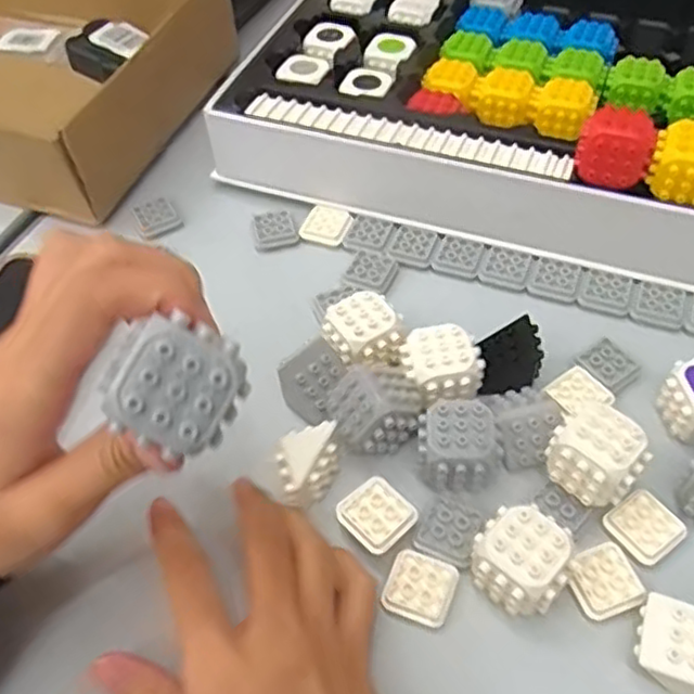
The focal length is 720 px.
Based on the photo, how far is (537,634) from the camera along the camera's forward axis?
298 mm

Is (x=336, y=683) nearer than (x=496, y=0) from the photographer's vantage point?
Yes

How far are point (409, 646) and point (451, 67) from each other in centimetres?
35.5

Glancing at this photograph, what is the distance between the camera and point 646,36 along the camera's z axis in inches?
21.56

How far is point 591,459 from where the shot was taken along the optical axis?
302 mm

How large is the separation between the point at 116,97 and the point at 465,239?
22.5cm

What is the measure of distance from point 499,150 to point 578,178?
50 millimetres

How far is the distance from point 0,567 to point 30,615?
92 millimetres

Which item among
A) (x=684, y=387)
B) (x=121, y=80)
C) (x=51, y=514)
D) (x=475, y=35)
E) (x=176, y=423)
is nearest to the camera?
(x=176, y=423)

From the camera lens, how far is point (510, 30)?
51.0 cm

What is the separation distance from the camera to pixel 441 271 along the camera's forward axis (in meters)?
0.421

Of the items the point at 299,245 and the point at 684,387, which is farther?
the point at 299,245

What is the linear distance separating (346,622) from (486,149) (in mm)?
266

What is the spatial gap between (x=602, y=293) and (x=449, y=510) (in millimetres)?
157

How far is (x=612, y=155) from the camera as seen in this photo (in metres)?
0.366

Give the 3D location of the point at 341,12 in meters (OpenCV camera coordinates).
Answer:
(-0.004, -0.235, 0.509)

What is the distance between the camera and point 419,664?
0.290 metres

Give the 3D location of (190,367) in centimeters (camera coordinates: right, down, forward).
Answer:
(-4.2, 0.5, 19.2)

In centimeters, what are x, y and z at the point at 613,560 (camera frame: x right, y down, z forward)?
(11.3, 9.1, 30.8)

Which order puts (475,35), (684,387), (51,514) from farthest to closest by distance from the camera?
(475,35)
(684,387)
(51,514)

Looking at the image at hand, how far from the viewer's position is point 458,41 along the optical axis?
0.493 m

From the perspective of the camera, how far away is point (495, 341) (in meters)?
0.365

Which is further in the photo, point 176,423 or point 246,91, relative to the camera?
point 246,91
